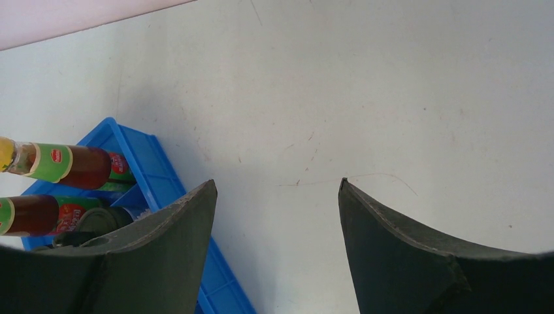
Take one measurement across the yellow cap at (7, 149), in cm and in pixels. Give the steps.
Real size: about 2.7 cm
Edge pixels: (7, 138), (7, 167)
Size in pixels = 167 - 138 = 29 px
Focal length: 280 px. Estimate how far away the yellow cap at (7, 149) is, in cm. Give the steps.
Distance from the camera = focal length * real size / size in pixels = 280 * 2.7 / 29 = 26.1 cm
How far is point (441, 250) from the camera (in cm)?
6.4
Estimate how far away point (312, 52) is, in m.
0.386
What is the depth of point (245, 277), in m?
0.361
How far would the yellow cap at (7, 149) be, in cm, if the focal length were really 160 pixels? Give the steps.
Distance from the camera = focal length * real size / size in pixels = 160 * 2.7 / 29 = 14.9 cm
